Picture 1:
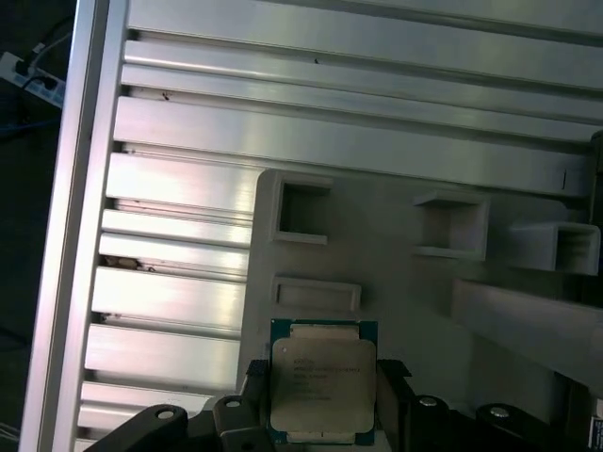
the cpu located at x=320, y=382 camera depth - 150 mm
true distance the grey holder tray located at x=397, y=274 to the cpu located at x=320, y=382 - 122 mm
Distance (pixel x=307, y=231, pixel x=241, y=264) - 51 mm
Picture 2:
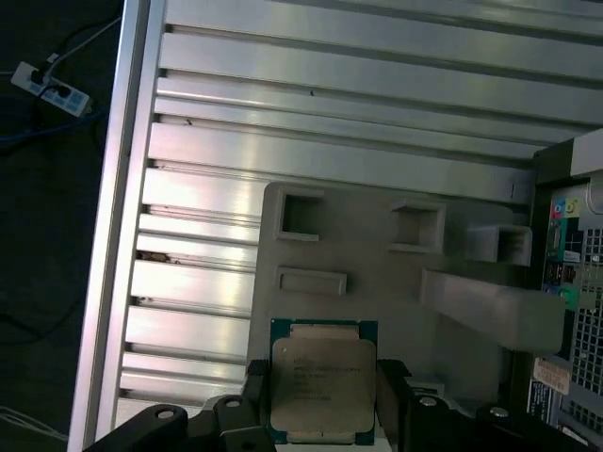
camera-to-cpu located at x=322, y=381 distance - 153 mm
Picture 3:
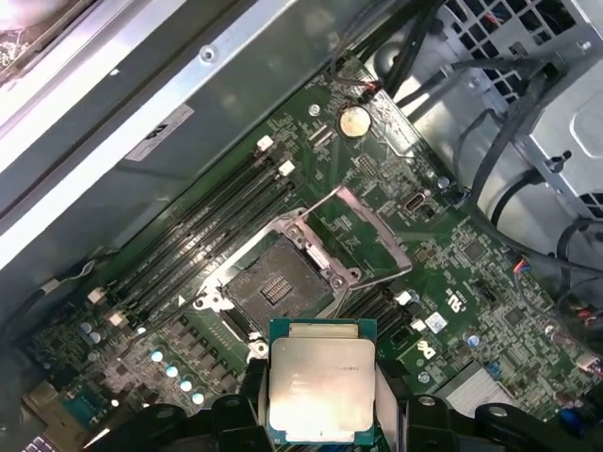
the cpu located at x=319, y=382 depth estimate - 151 mm
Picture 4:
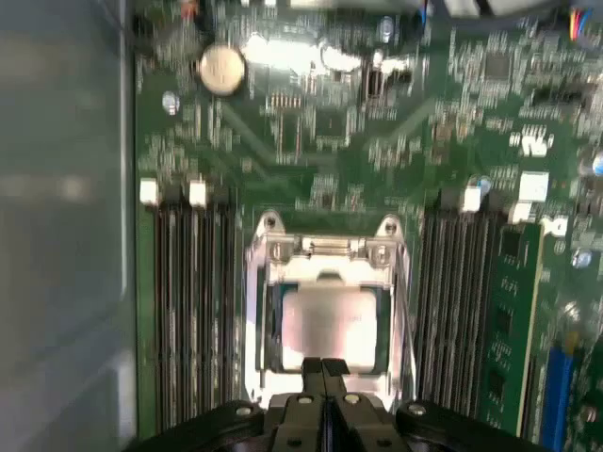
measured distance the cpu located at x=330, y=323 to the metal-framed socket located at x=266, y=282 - 38 mm
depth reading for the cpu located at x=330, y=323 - 187 mm
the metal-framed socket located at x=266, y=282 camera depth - 186 mm
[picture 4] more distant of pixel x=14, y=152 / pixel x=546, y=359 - pixel x=546, y=359
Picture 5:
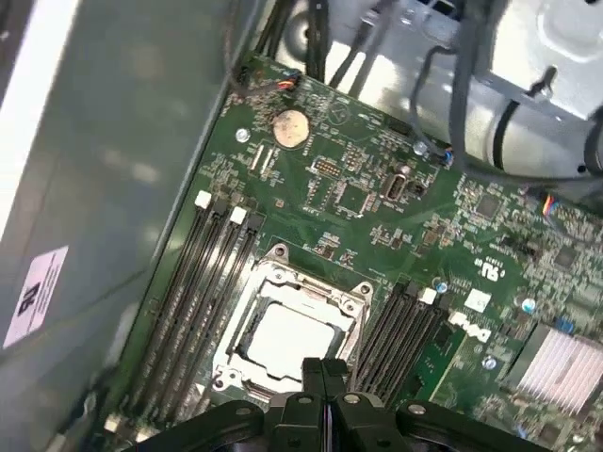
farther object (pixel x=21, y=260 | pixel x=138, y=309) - pixel x=138, y=309
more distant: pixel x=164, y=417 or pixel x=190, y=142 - pixel x=164, y=417
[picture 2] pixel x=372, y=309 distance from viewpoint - 315 mm
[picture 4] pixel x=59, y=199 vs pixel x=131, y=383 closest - pixel x=59, y=199
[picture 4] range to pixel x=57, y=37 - 119 mm
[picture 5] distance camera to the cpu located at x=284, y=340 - 225 mm
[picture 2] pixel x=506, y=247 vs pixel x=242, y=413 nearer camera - pixel x=242, y=413
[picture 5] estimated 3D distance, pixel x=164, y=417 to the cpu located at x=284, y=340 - 95 mm
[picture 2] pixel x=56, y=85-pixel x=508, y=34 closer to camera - pixel x=508, y=34
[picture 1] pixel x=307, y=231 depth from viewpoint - 252 mm
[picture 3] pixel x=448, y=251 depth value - 264 mm
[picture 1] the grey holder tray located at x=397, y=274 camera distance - 253 mm
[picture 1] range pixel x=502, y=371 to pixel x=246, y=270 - 189 mm
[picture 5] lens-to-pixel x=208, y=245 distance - 222 mm
